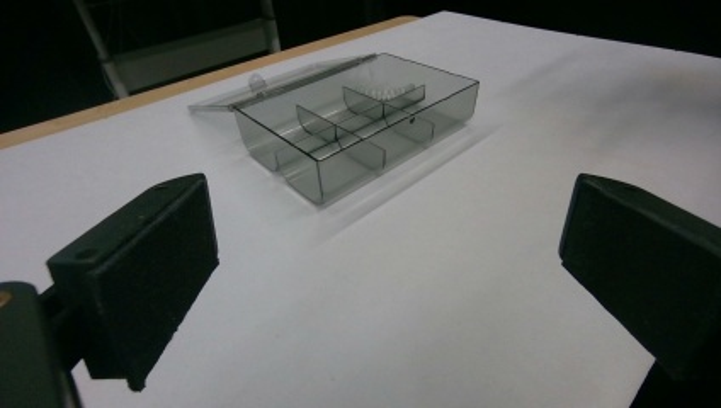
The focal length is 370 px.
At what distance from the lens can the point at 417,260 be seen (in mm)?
235

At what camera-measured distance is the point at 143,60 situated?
57.22 inches

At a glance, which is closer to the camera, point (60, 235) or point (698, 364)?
point (698, 364)

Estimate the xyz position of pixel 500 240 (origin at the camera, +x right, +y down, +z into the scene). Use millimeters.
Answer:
(93, 24, 244)

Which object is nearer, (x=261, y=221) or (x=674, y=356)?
(x=674, y=356)

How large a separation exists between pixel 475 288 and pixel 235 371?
138 millimetres

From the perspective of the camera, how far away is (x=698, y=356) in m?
0.064

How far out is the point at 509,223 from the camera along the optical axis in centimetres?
25.7

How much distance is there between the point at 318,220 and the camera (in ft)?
0.882

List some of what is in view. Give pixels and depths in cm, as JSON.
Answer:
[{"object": "box", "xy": [357, 124], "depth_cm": 36.3}]

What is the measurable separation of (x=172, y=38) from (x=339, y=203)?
1.643 metres

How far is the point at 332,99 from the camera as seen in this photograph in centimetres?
38.2

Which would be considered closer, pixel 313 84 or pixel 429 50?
pixel 313 84

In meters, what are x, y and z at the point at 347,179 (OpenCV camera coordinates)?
(-0.010, -0.019, 0.278)

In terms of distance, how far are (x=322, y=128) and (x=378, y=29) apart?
0.410m

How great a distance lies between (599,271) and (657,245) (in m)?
0.016

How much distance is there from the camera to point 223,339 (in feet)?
0.651

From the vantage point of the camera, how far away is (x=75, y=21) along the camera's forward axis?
4.430ft
